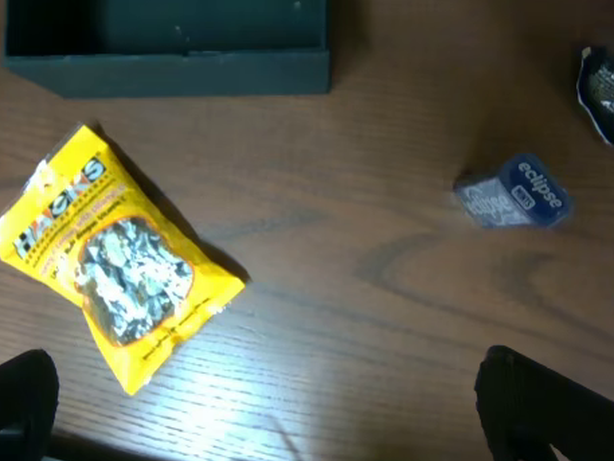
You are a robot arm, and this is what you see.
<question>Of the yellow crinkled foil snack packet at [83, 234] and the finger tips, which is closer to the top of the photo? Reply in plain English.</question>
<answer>The yellow crinkled foil snack packet at [83, 234] is closer to the top edge than the finger tips.</answer>
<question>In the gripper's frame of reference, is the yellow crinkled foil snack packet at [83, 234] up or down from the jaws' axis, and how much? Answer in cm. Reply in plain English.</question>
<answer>The gripper's vertical error to the yellow crinkled foil snack packet at [83, 234], expressed in its own frame, is 6.2 centimetres down.</answer>
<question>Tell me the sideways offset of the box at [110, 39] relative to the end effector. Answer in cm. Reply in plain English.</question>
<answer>The left/right displacement of the box at [110, 39] relative to the tool tip is 11.8 centimetres left.</answer>
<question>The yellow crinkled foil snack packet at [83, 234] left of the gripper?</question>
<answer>Yes</answer>
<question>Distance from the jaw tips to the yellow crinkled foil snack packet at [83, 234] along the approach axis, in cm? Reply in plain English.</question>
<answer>Projected onto the approach axis, the distance from the fingertips to the yellow crinkled foil snack packet at [83, 234] comes to 19.6 centimetres.</answer>
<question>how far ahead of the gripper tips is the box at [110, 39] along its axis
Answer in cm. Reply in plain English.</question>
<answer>Looking down the gripper's axis, the fingertips are behind the box at [110, 39] by 28.5 centimetres.</answer>
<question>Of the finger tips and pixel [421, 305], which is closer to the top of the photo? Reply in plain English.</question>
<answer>Pixel [421, 305] is nearer the top of the photo than the finger tips.</answer>
